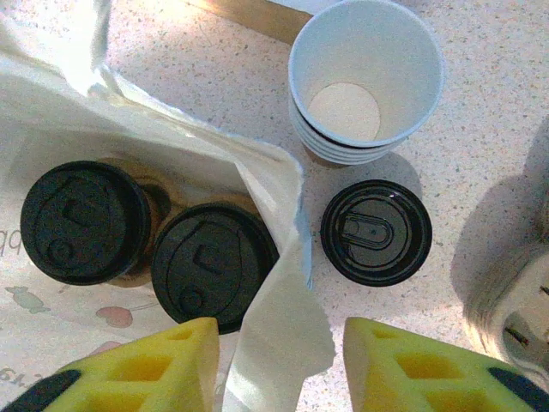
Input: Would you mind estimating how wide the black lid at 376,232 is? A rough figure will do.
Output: 4 inches
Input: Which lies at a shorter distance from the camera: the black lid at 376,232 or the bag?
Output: The bag
